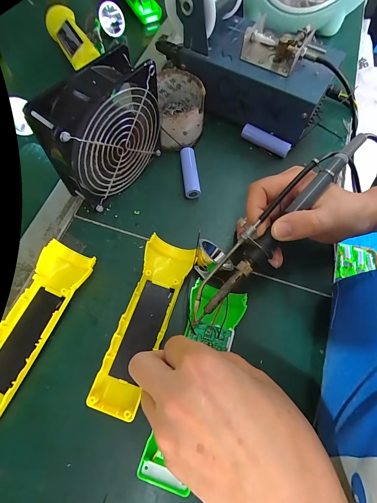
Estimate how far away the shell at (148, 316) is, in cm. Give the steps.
Edges: (174, 246), (109, 415)
Actual size: about 17.2 cm
Apparent size = sqrt((174 - 109)^2 + (415 - 246)^2) = 181 px
Focal length: about 270 px
Distance from the camera = focal length * actual size / apparent size = 270 * 17.2 / 181 = 25.7 cm
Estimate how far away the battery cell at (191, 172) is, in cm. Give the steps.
Edges: (186, 147), (193, 199)
Actual size: about 6.4 cm
Apparent size = sqrt((193 - 186)^2 + (199 - 147)^2) = 52 px
Distance from the camera = focal length * actual size / apparent size = 270 * 6.4 / 52 = 33.2 cm
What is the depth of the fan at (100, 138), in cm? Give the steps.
Edges: (38, 143), (156, 68)
Actual size: about 14.3 cm
Apparent size = sqrt((156 - 38)^2 + (143 - 68)^2) = 140 px
Distance from the camera = focal length * actual size / apparent size = 270 * 14.3 / 140 = 27.6 cm
